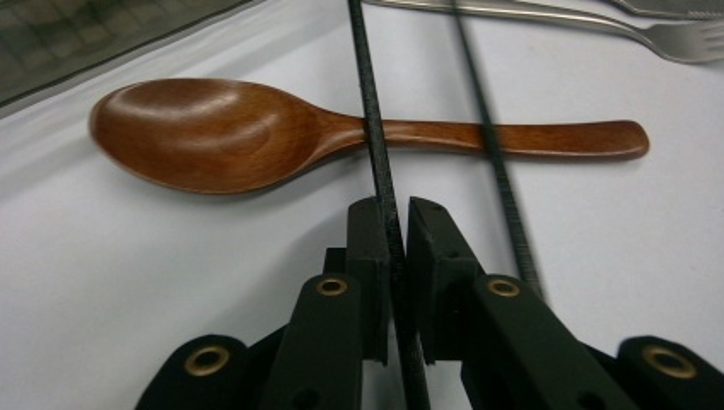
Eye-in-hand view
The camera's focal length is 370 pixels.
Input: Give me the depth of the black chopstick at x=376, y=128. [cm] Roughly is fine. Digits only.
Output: 12
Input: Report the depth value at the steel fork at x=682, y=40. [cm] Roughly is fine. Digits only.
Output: 17
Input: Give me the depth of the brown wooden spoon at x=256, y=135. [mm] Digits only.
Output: 114
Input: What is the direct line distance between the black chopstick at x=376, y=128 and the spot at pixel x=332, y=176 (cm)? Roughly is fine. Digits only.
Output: 2
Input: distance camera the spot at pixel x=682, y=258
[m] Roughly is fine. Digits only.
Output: 0.12
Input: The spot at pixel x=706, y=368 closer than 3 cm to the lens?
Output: no
